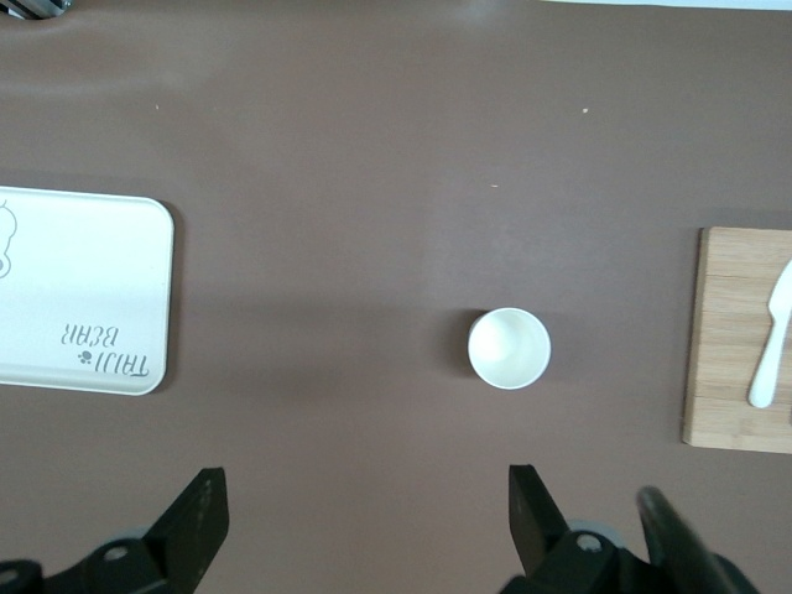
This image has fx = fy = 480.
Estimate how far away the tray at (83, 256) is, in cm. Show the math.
True size ≈ 22.3 cm
Edges: (76, 389), (88, 194)
Size in pixels = √((88 - 76)² + (389 - 194)²) = 195 px
Distance from the camera = focal length × true size / size in pixels = 480 × 22.3 / 195 = 54.9 cm
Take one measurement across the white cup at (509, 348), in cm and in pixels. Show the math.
True size ≈ 7.7 cm
Edges: (509, 308), (509, 389)
Size in pixels = 389 - 308 = 81 px
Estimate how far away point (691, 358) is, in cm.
52.2
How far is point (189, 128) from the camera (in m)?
0.531
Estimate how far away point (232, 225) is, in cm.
53.4
